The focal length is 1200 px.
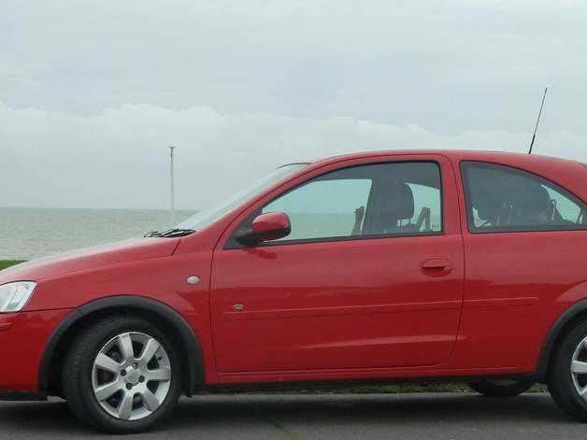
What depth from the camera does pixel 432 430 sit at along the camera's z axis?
769cm

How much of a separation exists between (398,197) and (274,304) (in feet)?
3.72

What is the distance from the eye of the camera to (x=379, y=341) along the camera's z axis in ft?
24.9

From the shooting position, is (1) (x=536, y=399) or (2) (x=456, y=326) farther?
(1) (x=536, y=399)

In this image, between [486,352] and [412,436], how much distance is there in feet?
2.60

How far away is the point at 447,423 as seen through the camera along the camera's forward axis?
26.1 ft

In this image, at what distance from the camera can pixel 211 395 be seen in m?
9.25

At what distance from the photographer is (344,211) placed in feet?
25.6

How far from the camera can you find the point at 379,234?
771 centimetres

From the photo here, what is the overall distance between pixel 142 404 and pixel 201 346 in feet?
1.67

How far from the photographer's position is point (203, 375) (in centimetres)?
742

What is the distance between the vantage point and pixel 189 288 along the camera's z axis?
7.38 meters

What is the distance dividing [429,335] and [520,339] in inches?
24.8

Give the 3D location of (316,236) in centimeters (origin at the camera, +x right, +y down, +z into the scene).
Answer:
(15, 11, 762)

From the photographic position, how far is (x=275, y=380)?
295 inches

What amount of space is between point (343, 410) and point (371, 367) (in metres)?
1.03

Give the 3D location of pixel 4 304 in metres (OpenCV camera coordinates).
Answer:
(-1.76, 0.51, 7.33)

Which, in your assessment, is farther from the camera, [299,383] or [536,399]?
[536,399]

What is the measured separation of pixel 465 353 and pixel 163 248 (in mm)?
2058

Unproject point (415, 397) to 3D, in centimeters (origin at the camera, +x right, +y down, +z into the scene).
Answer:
(94, 137, 921)
